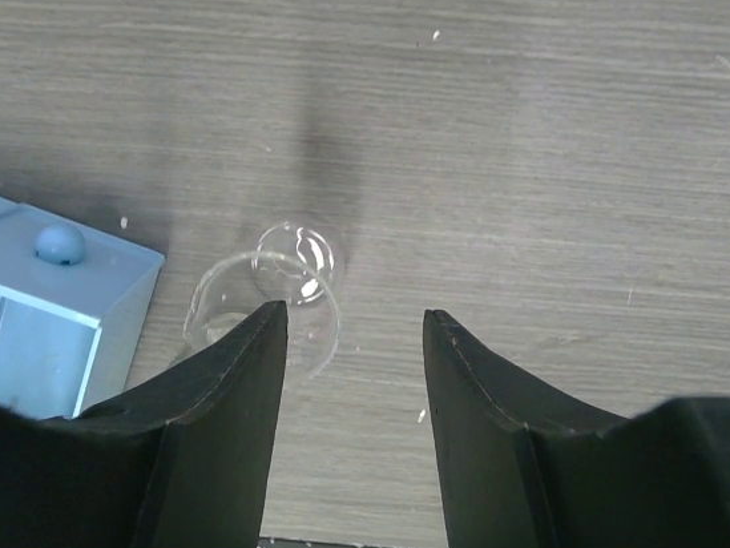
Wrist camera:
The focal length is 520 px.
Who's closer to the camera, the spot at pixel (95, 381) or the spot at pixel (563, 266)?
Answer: The spot at pixel (95, 381)
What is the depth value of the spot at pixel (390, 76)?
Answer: 0.232 m
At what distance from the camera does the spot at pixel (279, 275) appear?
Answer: 0.263 m
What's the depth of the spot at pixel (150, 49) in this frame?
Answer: 0.229 m
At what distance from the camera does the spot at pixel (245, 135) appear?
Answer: 0.241 m
